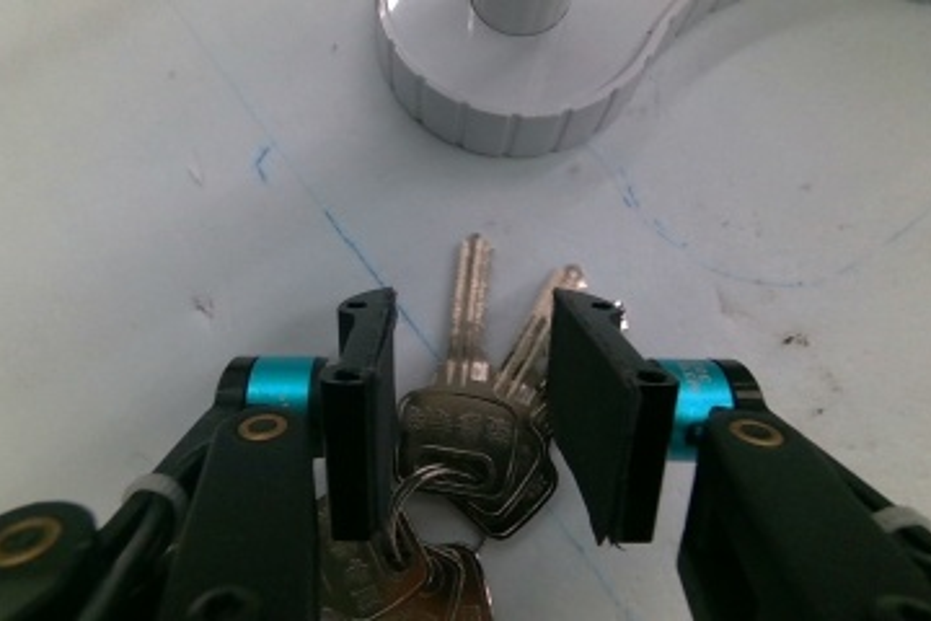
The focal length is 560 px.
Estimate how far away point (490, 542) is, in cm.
10.6
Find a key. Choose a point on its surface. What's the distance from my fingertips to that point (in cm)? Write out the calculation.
Where the fingertips would meet: at (470, 342), depth ≈ 11.2 cm
Key: at (459, 423), depth ≈ 10.8 cm
Forward = object depth - fingertip depth = 10.8 - 11.2 = -0.4 cm
Right of the fingertips ≈ -0.3 cm
Down from the fingertips ≈ 1.5 cm
Distance = √(forward² + right² + down²) = √((-0.4)² + (-0.3)² + 1.5²) = 1.6 cm
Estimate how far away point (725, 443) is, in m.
0.07
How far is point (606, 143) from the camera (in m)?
0.12
